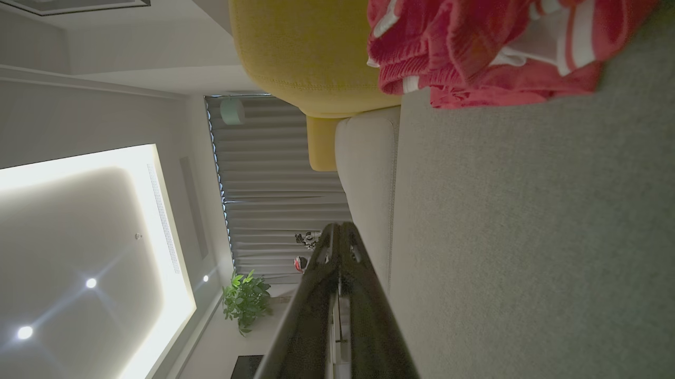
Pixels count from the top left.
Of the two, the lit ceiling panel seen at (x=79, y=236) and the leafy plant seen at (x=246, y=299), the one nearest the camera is the lit ceiling panel.
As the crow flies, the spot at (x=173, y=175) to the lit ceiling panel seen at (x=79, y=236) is 1.43 m.
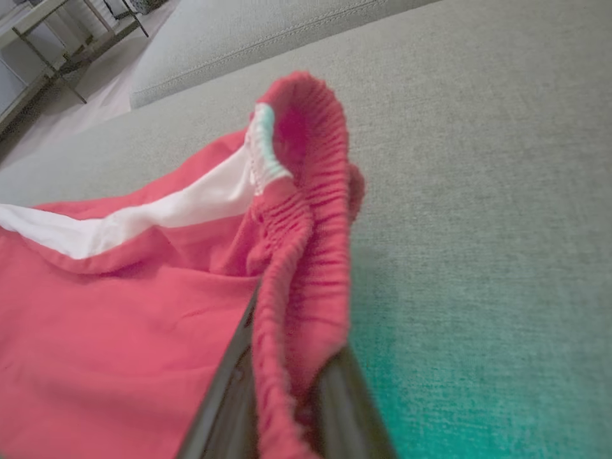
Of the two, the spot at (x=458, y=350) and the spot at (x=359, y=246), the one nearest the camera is the spot at (x=458, y=350).
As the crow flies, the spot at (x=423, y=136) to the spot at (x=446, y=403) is 0.12 m.
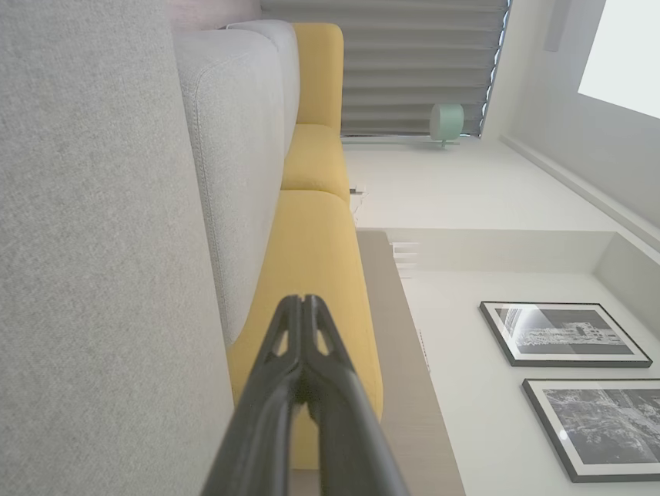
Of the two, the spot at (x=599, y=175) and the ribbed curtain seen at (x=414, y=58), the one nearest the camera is the spot at (x=599, y=175).
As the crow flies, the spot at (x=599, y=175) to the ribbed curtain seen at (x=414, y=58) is 1.81 m.
